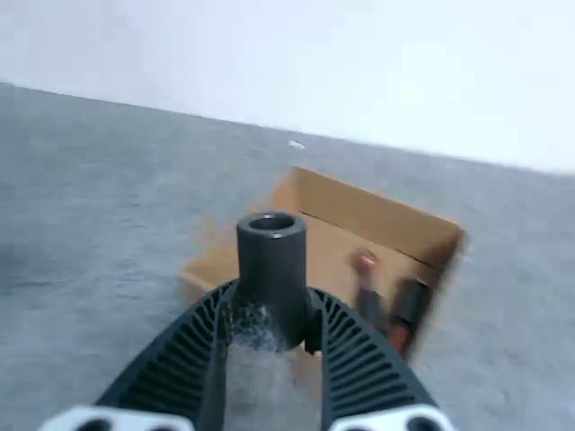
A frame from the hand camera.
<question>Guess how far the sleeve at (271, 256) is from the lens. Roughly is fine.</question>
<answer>Around 10 centimeters</answer>
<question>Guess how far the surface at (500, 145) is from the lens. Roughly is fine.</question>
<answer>Around 44 centimeters</answer>
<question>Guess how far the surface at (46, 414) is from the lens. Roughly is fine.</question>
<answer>Around 26 centimeters</answer>
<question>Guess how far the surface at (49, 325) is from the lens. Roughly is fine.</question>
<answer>Around 31 centimeters</answer>
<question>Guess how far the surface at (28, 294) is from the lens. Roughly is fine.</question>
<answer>Around 33 centimeters</answer>
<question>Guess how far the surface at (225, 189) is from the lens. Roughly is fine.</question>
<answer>Around 43 centimeters</answer>
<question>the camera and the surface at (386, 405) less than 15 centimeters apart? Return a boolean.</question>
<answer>True</answer>
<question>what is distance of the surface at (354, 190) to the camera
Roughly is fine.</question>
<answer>Around 34 centimeters</answer>
